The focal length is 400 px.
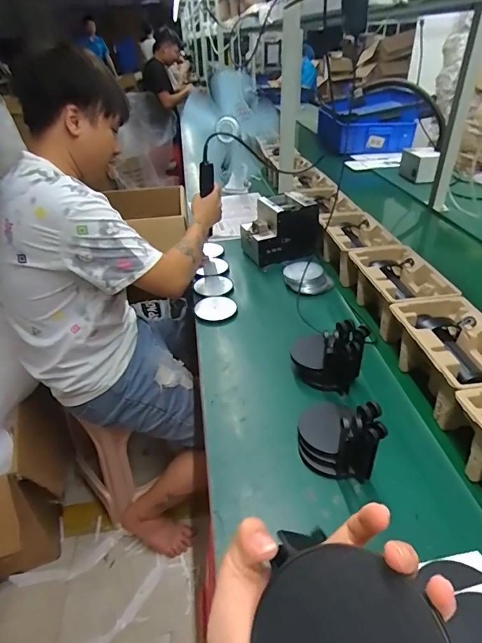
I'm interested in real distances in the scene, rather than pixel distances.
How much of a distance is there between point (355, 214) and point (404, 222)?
0.83m

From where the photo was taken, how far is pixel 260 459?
0.62 m

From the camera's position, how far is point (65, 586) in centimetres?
112.4

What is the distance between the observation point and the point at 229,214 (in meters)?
1.46

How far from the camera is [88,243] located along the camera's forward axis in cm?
80.0

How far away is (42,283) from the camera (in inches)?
33.01

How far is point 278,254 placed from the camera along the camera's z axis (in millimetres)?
1084

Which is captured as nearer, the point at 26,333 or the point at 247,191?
the point at 26,333

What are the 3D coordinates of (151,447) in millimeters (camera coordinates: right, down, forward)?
(-339, 476, 1514)

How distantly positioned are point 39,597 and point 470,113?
9.292ft

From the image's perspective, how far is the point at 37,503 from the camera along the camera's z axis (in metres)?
1.03

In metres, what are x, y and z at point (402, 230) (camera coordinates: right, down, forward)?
(0.743, -0.421, 1.853)

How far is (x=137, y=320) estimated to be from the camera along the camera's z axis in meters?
1.07

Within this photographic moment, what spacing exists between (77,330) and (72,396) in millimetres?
172

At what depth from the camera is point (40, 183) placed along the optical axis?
79.3cm

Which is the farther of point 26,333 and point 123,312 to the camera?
point 123,312

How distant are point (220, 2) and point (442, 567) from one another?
2.71m

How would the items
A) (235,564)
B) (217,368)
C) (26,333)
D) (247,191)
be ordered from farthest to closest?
(247,191)
(26,333)
(217,368)
(235,564)

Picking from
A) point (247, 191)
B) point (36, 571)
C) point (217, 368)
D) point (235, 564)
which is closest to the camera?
point (235, 564)

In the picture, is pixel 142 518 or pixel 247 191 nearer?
pixel 142 518

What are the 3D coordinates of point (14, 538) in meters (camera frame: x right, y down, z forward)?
(-0.539, 0.514, 0.955)

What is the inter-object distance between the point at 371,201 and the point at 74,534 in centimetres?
179.3

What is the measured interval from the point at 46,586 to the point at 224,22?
2.71 meters
